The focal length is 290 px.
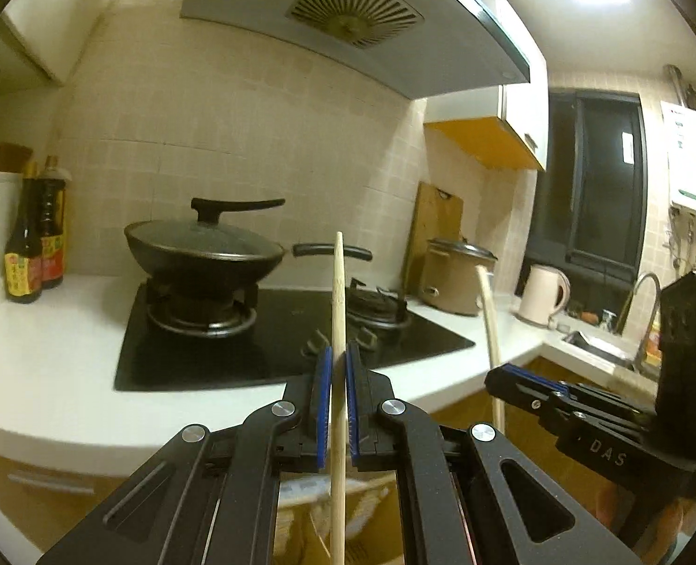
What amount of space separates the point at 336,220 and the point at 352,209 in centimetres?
7.2

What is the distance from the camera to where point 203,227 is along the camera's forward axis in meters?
0.442

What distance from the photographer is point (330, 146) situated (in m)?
0.836

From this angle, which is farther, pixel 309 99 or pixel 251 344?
pixel 309 99

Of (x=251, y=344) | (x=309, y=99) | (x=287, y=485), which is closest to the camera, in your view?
(x=287, y=485)

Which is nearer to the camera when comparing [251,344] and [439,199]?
[251,344]

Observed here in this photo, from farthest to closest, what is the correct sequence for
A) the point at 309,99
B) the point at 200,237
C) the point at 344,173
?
the point at 344,173, the point at 309,99, the point at 200,237

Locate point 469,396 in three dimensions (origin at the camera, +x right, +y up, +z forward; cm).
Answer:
(27.4, -25.6, 57.2)

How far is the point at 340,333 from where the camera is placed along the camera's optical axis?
0.451ft

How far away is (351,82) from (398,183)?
41.7 cm

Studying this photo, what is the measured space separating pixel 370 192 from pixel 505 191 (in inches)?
30.80

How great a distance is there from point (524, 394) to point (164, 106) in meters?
0.870

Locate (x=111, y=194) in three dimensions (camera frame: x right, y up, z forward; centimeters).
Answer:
(-60.0, 22.5, 52.4)

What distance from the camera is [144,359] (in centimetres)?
30.6

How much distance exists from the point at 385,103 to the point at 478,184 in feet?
2.281

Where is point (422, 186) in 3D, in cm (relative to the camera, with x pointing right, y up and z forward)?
(29.9, 38.6, 108.2)

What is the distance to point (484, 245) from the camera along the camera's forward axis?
4.414 ft

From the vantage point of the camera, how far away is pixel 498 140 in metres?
0.938

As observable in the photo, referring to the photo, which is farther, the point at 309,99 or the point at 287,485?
the point at 309,99

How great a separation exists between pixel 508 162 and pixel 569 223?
54.3 cm

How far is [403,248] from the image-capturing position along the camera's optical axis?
113.2cm

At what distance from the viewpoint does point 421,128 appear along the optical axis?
3.342ft

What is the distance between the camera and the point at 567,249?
123.1 centimetres
